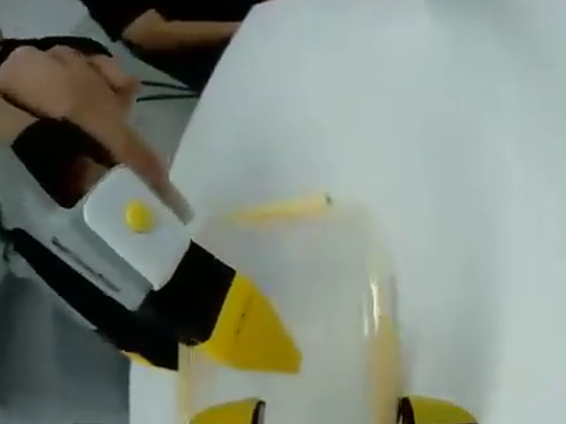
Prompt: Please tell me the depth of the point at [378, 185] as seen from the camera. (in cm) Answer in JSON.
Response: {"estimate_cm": 22}

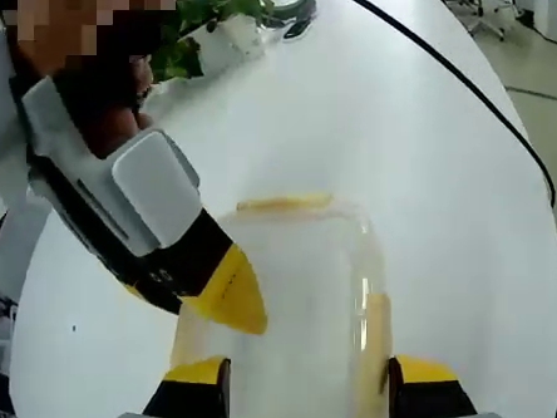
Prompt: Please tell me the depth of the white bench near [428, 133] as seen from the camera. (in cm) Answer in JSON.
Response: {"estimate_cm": 24}

